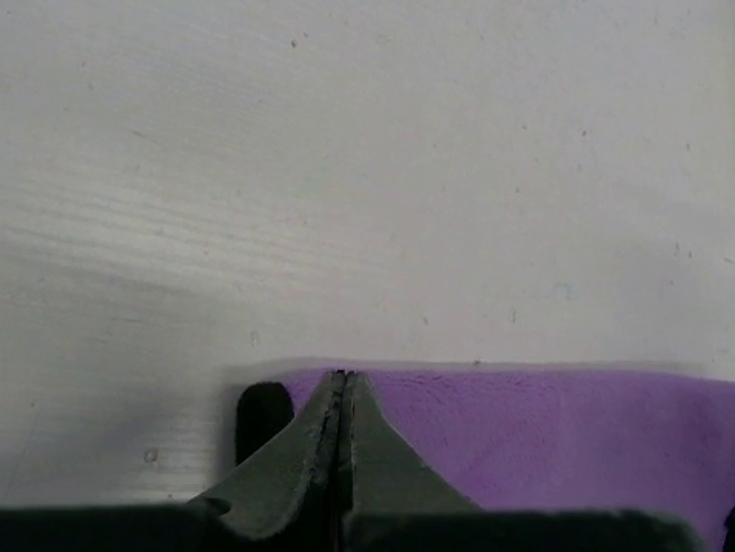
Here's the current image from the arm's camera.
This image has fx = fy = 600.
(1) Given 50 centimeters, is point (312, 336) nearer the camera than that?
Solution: Yes.
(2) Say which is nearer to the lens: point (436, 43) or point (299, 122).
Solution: point (299, 122)
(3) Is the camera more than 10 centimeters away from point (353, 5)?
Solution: Yes.
